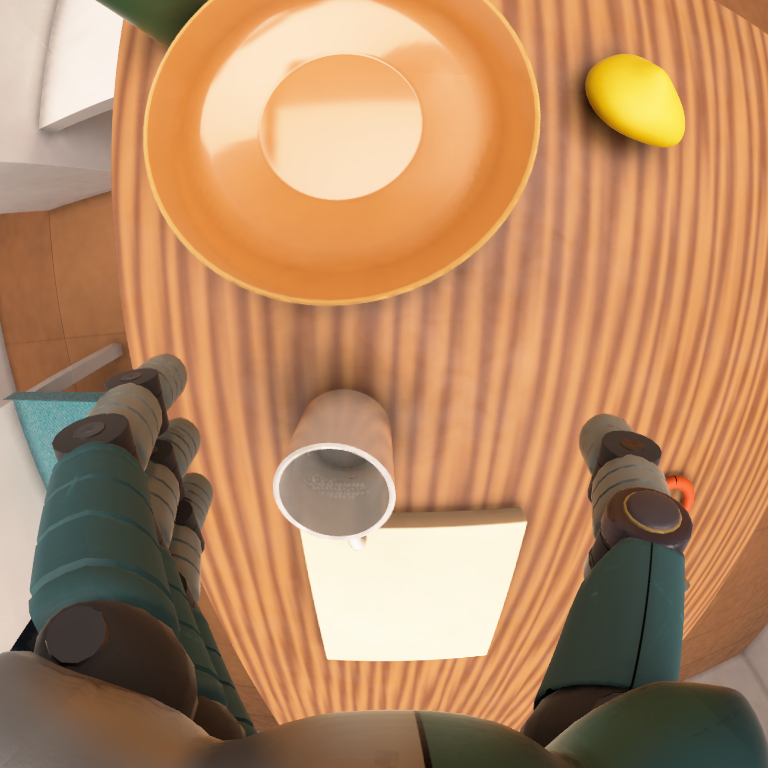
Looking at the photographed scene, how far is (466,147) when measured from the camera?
24.2 centimetres

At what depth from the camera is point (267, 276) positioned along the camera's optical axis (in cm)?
24.8

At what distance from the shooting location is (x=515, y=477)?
0.362m

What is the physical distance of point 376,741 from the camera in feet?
0.100

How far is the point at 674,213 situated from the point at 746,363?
0.669 ft

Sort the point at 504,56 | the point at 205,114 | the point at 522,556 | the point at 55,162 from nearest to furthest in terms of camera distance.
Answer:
1. the point at 504,56
2. the point at 205,114
3. the point at 522,556
4. the point at 55,162

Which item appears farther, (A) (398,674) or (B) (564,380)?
(A) (398,674)

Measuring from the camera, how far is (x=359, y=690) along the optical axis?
1.744ft

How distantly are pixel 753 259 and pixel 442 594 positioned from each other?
499mm

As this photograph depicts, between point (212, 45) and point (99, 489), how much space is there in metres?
0.298

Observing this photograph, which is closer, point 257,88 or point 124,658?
point 124,658

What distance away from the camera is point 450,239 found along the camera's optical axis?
246mm

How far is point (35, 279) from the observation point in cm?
98.1

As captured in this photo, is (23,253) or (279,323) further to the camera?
(23,253)

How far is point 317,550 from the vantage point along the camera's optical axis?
36.5cm

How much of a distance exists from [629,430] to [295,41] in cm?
33.9

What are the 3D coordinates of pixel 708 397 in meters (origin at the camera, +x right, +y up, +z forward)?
(0.353, -0.015, 0.332)

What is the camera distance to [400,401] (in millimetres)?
333

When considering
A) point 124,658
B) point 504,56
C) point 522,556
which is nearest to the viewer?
point 124,658

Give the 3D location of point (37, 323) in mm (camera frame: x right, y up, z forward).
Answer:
(-1250, 218, 1040)

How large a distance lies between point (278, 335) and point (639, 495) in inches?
10.77

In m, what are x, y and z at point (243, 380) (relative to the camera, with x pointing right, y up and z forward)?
(-0.120, 0.003, 0.326)

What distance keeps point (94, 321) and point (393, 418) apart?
47.48 inches
